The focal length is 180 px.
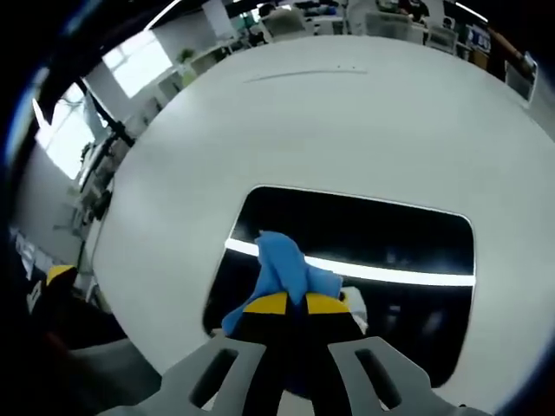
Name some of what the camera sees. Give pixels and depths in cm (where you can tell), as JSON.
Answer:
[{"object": "round white tabletop", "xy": [347, 121], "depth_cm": 20.6}, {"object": "mirror", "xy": [364, 260]}, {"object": "blue cleaning cloth", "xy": [282, 270], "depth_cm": 11.1}]

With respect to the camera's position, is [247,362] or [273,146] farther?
[273,146]

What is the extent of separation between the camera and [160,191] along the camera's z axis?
246 mm

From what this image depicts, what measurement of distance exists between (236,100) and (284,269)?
35.6 cm

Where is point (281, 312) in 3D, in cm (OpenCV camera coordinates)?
(-0.3, 5.1, 8.4)

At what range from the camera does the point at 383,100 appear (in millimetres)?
213

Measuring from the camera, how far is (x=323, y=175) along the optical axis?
0.176 meters

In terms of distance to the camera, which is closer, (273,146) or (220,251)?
(220,251)

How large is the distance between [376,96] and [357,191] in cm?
19.2

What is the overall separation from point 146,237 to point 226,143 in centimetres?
18.8

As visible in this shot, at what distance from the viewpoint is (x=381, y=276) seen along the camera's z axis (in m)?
0.118

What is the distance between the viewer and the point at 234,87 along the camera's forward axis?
37.4cm

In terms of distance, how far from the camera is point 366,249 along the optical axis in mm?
131

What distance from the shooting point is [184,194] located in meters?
0.222

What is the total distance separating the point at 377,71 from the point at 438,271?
394 mm

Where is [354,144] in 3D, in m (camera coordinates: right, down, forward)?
(0.074, -0.076, 0.186)

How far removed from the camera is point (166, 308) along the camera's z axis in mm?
152

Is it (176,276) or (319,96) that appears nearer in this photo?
(176,276)
